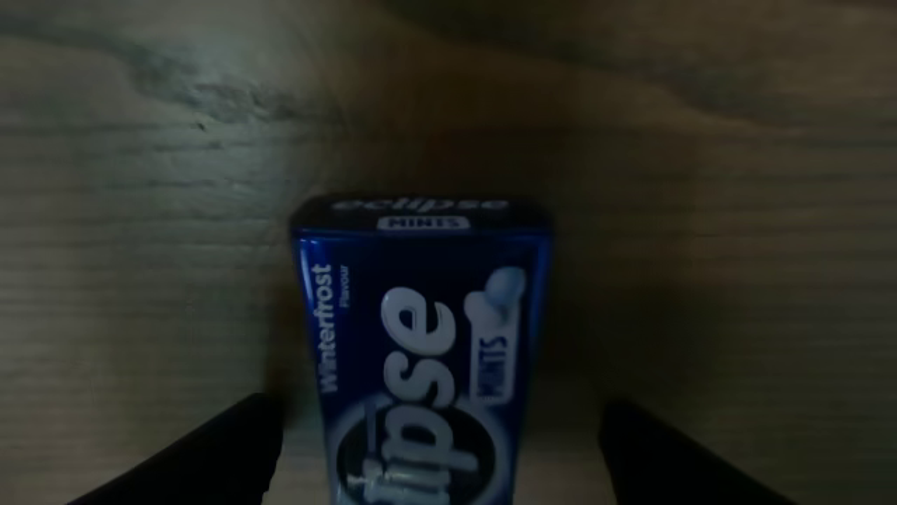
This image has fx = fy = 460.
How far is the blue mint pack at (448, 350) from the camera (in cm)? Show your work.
True size ≈ 3.4 cm
Endpoints: (313, 350), (534, 350)
Size in the image = 534 − 313 = 221 px
Distance from the camera = focal length × true size ÷ size in the image = 460 × 3.4 ÷ 221 = 7.1 cm
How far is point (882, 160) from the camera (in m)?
0.089
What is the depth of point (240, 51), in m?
0.077
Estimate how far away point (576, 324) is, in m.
0.098
